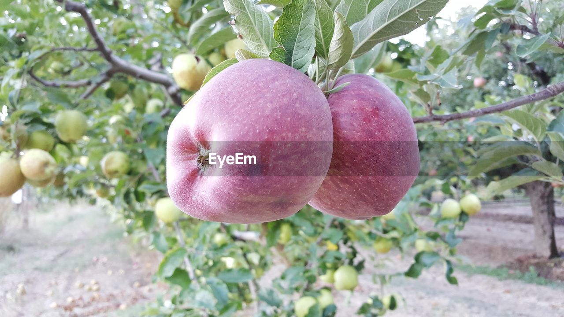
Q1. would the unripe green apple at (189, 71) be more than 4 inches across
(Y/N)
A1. N

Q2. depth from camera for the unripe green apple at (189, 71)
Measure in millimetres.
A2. Approximately 598 millimetres.

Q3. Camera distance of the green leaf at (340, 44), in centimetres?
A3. Roughly 24.8 centimetres from the viewpoint.

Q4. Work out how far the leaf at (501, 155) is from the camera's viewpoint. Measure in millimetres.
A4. The leaf at (501, 155) sits about 437 millimetres away.

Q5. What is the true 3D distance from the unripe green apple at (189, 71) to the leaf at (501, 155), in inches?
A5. Around 16.9 inches.

